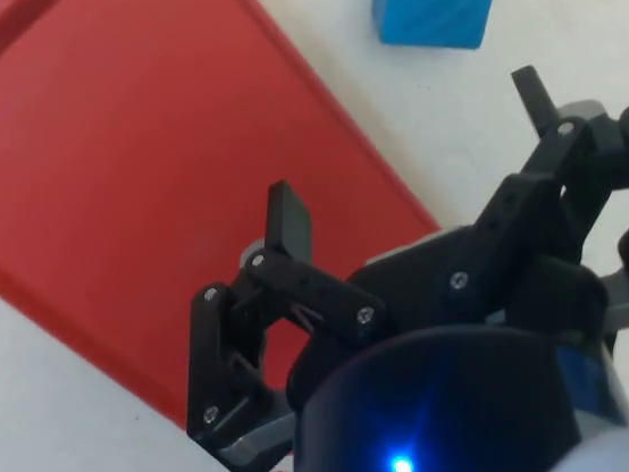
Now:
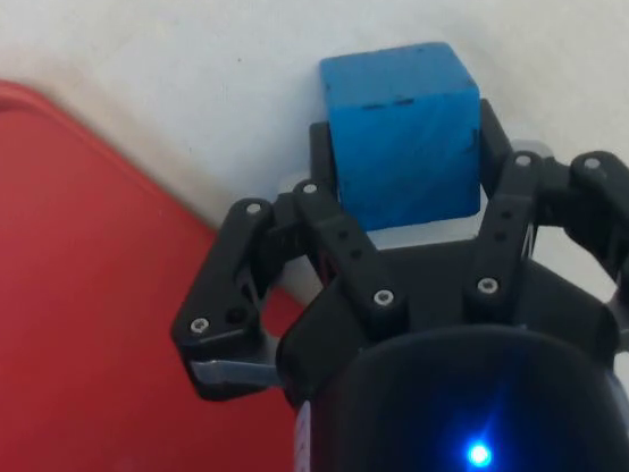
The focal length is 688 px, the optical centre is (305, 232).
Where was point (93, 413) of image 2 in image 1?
[176, 194]
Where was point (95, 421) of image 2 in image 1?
[177, 202]
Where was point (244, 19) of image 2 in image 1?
out of view
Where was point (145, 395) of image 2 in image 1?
[217, 185]
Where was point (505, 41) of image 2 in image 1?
out of view
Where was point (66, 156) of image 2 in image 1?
out of view
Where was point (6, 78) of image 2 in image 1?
out of view
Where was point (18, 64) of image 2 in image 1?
out of view
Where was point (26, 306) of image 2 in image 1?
[139, 94]
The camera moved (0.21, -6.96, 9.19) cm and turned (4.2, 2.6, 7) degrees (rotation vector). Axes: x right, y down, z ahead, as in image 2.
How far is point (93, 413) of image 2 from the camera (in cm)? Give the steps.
In image 1: (176, 194)
Lens distortion: small
Corrected for the turn = (176, 194) rotated by (-4.2, -2.6, -7) degrees = (143, 262)
Disparity in y = 262 - 413 = -151 px
Pixels from centre = 262 - 232 = 30 px
Depth = (focal length * move down - pixels from centre * move ahead) / disparity = (688 * (-6.96) - 30 * 9.19) / (-151) = (-4788.48 - 275.7) / (-151) = -5064.18 / (-151) = 33.5 cm
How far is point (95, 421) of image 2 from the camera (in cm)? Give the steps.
In image 1: (177, 202)
Lens distortion: small
Corrected for the turn = (177, 202) rotated by (-4.2, -2.6, -7) degrees = (145, 270)
Disparity in y = 270 - 421 = -151 px
Pixels from centre = 270 - 232 = 38 px
Depth = (focal length * move down - pixels from centre * move ahead) / disparity = (688 * (-6.96) - 38 * 9.19) / (-151) = (-4788.48 - 349.22) / (-151) = -5137.7 / (-151) = 34.0 cm
